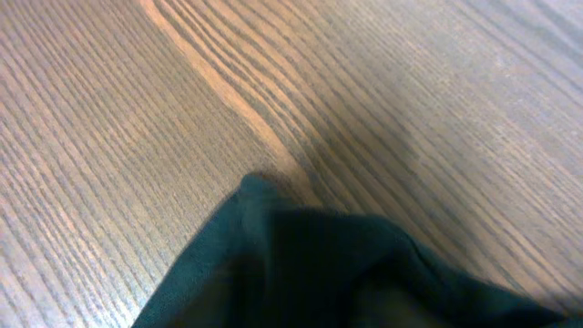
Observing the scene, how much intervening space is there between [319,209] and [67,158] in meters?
0.127

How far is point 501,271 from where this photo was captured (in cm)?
16.0

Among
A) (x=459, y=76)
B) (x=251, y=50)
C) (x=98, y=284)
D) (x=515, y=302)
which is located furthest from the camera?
(x=459, y=76)

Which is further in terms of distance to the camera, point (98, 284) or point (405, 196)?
point (405, 196)

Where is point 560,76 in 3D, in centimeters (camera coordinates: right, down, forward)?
(21.0, -6.9, 23.0)

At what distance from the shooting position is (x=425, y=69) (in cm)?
20.8

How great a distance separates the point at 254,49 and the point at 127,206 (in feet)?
0.387

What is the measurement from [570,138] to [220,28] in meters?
0.253

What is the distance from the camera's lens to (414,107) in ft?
0.633

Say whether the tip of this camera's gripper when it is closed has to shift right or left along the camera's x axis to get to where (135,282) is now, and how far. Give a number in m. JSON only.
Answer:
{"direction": "left", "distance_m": 0.068}

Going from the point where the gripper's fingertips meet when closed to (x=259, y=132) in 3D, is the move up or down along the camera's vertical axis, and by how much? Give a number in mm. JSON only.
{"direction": "up", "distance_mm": 52}

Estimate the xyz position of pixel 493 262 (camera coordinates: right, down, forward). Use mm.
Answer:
(110, 54, 161)

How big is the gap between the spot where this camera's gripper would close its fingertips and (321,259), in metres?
0.045

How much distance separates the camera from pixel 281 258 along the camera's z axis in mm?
134

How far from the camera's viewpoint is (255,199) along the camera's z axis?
14.5 centimetres

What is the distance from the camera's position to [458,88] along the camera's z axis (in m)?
0.207

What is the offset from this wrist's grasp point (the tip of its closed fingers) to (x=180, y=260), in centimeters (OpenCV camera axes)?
(-4.9, 0.9, 3.5)

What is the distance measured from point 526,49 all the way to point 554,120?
0.218 ft

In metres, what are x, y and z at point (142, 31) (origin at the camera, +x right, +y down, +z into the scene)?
(-0.092, -0.081, 0.179)

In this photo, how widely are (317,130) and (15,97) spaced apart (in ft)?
0.520

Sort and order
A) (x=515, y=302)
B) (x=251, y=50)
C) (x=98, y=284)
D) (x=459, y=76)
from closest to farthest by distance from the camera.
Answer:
1. (x=98, y=284)
2. (x=515, y=302)
3. (x=251, y=50)
4. (x=459, y=76)

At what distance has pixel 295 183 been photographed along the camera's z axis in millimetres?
159

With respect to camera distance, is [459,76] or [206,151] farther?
[459,76]

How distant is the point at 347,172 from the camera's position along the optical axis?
16.6 centimetres

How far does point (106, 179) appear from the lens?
14.3 centimetres

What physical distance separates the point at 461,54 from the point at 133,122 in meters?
0.229

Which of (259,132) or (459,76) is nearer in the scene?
(259,132)
